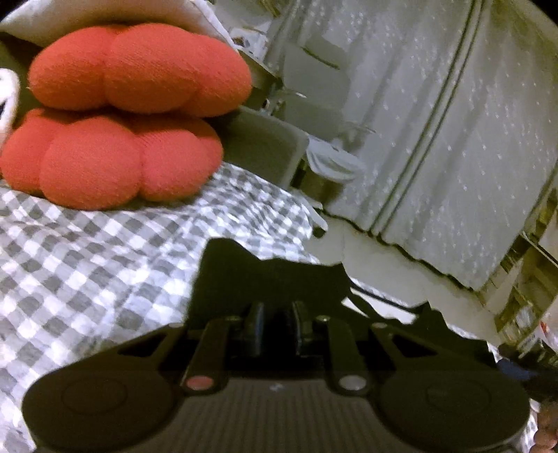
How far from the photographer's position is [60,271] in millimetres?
159

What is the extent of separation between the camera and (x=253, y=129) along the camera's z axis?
44.9 centimetres

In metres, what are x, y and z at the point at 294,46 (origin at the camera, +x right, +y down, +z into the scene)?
(0.108, -1.087, 1.114)

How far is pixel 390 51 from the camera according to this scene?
1.183 m

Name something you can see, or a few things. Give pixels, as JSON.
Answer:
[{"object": "black cloth garment", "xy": [265, 275]}]

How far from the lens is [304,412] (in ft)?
0.159

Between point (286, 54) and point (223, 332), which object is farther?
point (286, 54)

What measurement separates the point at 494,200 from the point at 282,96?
62.48 inches

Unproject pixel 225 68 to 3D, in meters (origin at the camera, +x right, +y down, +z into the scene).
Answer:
(-0.060, -0.217, 0.261)

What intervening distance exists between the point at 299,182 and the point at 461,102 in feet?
4.041

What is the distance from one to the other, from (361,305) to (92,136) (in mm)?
339

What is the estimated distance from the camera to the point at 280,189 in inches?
18.91

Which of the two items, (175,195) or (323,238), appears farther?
(323,238)

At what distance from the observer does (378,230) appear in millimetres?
1664

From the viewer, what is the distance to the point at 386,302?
0.978ft

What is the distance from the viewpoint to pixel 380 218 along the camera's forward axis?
5.383 ft

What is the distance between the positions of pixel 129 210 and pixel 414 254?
181.8 cm

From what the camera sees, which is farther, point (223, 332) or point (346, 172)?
point (346, 172)
